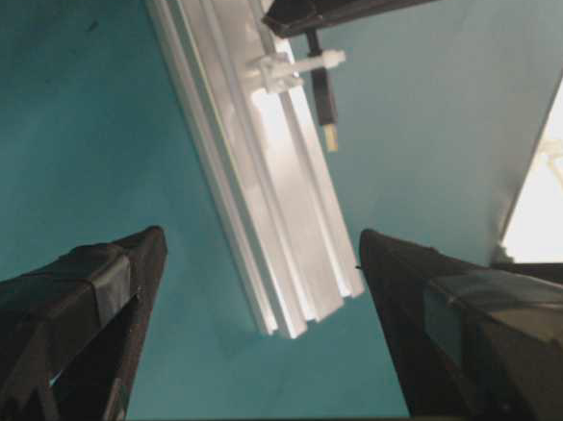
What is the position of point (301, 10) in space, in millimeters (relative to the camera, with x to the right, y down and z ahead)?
(9, -85, 259)

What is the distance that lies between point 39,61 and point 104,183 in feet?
0.20

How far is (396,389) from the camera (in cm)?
40.1

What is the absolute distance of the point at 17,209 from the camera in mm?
260

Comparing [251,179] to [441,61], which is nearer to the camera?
[251,179]

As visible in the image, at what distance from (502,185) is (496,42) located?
117 mm

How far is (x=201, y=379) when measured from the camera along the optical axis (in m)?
0.31

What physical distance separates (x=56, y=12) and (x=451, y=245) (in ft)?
1.00

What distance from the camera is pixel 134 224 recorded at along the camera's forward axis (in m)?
0.29

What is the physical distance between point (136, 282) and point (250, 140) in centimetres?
17.9

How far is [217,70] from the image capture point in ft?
0.98

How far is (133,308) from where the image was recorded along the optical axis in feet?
0.46

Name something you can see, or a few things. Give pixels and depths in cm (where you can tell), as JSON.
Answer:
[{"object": "ring", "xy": [283, 66]}, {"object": "rail", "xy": [273, 227], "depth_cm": 31.7}, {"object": "plug", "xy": [322, 92], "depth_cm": 29.8}]

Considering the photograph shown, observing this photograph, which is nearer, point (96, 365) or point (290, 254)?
point (96, 365)

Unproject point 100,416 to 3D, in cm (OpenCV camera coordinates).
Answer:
(-3.6, 4.1, 12.0)

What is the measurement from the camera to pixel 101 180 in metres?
0.28

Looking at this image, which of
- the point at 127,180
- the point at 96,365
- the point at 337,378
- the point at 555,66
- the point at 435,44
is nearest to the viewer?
the point at 96,365

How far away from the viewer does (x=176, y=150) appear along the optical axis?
310mm
